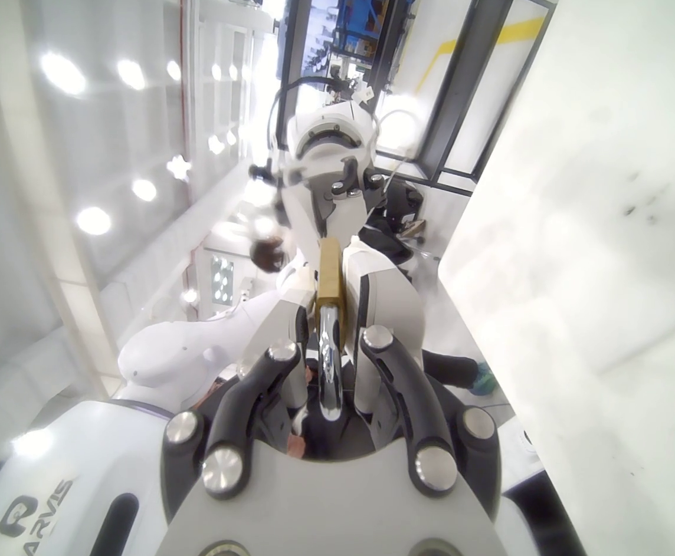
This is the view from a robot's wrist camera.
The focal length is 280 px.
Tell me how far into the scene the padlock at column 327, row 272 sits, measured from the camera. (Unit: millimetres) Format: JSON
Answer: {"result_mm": 117}
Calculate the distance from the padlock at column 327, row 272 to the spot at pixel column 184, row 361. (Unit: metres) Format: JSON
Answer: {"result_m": 0.399}
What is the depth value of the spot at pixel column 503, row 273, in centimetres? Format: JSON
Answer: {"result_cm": 40.7}
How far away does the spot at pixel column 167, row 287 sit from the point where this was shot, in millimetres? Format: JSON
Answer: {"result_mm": 4706}
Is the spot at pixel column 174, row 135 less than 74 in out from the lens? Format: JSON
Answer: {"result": false}
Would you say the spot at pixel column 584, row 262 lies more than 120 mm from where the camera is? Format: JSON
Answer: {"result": true}
